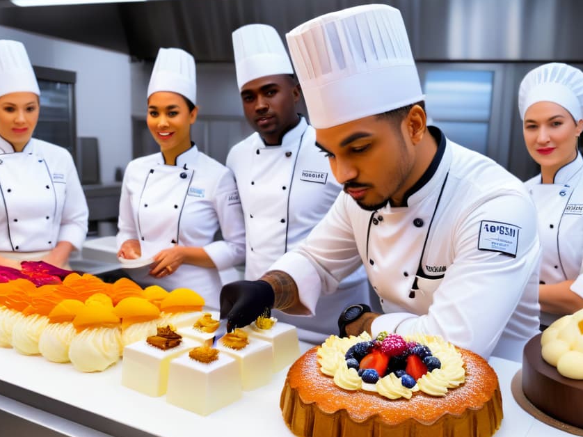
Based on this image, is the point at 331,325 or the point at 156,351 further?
the point at 331,325

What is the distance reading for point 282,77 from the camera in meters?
2.41

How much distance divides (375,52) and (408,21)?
7.82 feet

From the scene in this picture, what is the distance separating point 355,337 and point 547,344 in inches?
16.2

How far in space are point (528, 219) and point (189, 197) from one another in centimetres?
153

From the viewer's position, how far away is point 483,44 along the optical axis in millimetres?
3435

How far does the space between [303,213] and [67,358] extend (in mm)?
1295

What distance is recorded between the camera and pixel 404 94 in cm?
140

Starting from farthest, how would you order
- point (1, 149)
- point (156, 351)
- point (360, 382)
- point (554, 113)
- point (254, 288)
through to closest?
point (1, 149), point (554, 113), point (254, 288), point (156, 351), point (360, 382)

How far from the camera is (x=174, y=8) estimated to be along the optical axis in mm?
4120

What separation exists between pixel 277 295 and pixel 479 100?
256 cm

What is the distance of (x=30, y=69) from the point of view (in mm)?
2728

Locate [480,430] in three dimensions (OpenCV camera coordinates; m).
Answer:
(0.33, 0.37, 0.98)

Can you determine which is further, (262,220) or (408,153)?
(262,220)

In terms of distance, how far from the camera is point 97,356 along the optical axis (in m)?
1.33

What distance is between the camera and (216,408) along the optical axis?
44.9 inches

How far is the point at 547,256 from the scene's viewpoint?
2266mm

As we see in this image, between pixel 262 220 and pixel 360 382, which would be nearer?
pixel 360 382

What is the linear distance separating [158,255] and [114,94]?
2565 millimetres

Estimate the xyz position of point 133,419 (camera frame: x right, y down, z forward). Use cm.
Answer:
(-30, 39, 110)

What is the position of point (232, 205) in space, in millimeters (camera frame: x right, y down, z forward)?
(-272, -59, 2609)

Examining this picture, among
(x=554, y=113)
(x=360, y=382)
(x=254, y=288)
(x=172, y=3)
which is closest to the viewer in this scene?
(x=360, y=382)

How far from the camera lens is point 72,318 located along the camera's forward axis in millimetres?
1434
